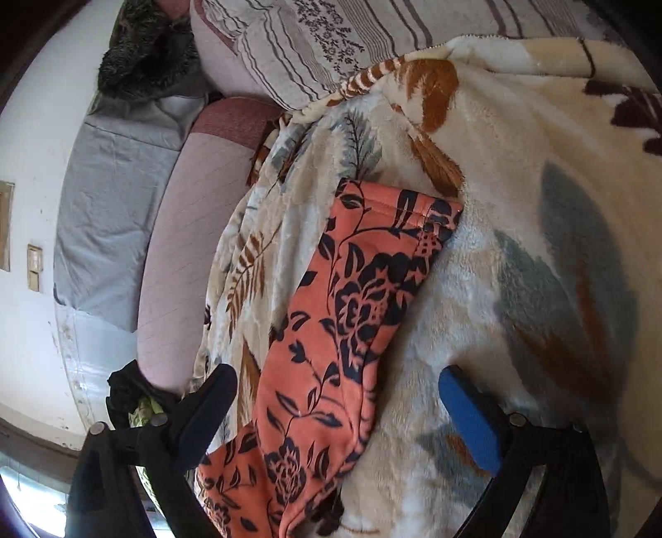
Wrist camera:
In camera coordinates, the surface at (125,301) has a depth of 19.7 inches.
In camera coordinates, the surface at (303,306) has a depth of 8.5 inches.
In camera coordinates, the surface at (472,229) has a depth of 4.9 inches.
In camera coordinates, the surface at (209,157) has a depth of 15.0 inches.
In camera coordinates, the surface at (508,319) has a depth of 4.0 inches.
